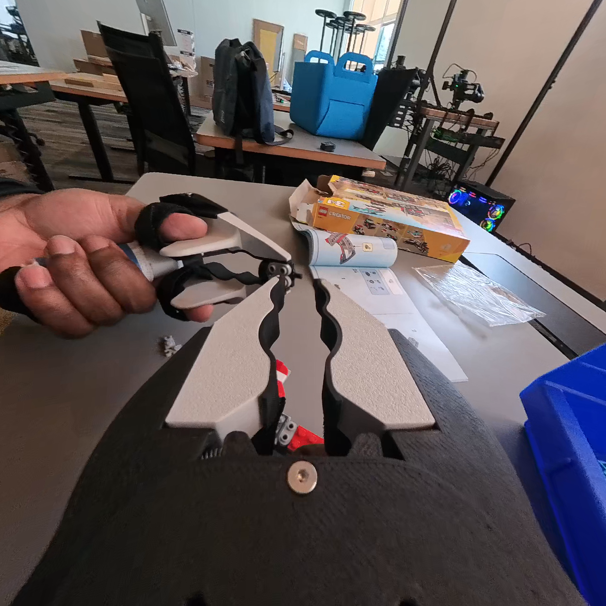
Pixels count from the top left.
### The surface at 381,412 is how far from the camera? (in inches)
Close to 2.7 inches.

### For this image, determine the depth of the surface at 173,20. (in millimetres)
Its depth is about 4642 millimetres.

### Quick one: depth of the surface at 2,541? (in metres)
0.130 metres or so.

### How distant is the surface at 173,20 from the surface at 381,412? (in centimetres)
Best guess: 731.2 centimetres.

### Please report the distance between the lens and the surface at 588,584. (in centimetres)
Somewhere near 13.4 centimetres.

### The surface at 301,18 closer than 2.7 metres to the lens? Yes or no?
no

